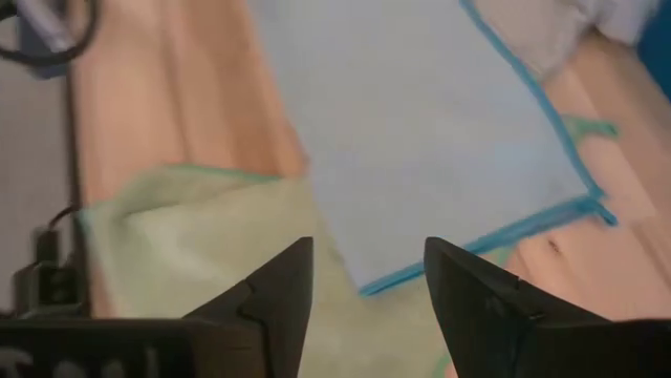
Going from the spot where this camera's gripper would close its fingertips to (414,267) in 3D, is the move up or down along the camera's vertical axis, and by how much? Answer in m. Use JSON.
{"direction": "down", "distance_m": 0.041}

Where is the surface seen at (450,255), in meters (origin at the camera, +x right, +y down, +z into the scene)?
(0.030, 0.017, 0.089)

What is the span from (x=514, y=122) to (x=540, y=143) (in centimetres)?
2.6

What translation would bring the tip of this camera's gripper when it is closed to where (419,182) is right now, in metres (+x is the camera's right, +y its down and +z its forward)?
(0.059, -0.026, 0.175)

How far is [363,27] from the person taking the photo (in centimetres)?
33.6

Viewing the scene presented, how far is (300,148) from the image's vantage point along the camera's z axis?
12.70 inches

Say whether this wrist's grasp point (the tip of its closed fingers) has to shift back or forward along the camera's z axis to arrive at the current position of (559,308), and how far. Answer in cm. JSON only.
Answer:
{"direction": "back", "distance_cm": 4.7}

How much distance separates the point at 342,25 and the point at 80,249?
0.36m

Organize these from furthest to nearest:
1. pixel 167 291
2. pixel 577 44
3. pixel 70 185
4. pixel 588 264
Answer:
1. pixel 70 185
2. pixel 167 291
3. pixel 577 44
4. pixel 588 264

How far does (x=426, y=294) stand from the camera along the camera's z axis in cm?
26.4

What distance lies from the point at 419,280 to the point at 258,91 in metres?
0.24

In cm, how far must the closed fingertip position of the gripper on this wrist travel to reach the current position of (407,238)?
17.5

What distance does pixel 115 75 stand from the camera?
16.13 inches

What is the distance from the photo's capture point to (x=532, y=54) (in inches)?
11.21

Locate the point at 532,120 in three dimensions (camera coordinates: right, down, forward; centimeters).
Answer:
(15.9, -5.8, 27.4)

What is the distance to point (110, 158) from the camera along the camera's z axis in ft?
1.25

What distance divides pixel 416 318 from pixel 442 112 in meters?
0.17

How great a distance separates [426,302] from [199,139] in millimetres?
272

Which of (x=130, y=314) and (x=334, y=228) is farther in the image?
(x=130, y=314)

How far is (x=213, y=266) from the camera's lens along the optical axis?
0.32m

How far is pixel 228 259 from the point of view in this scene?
31.5cm

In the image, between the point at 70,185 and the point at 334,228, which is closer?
the point at 334,228

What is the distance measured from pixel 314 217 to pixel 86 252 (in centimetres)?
25.6

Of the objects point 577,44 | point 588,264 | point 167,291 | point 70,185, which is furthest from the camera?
point 70,185

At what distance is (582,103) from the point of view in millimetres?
269

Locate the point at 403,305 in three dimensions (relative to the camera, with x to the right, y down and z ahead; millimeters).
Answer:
(52, 89, 267)

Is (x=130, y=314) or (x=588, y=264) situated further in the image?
(x=130, y=314)
